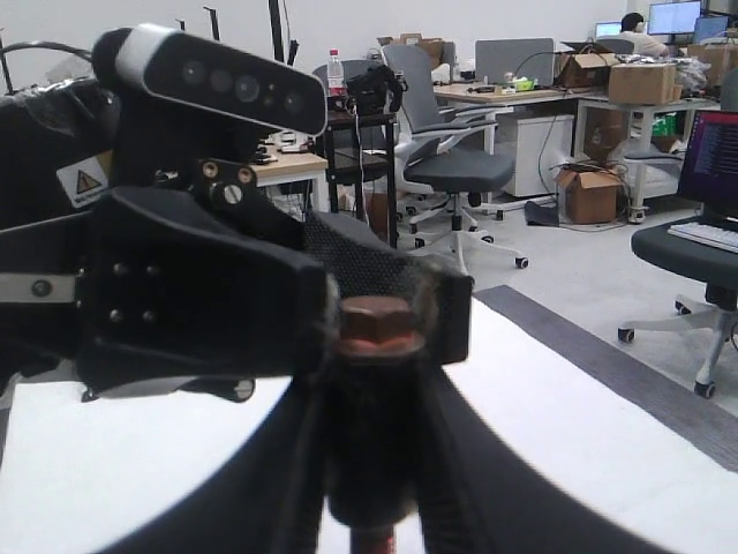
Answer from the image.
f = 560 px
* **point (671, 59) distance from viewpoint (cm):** 330.7
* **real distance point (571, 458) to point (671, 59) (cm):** 345.8
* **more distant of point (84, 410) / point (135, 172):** point (84, 410)
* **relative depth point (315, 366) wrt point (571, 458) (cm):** -40.8
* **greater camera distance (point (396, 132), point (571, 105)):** point (571, 105)
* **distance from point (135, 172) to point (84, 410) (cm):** 53.8
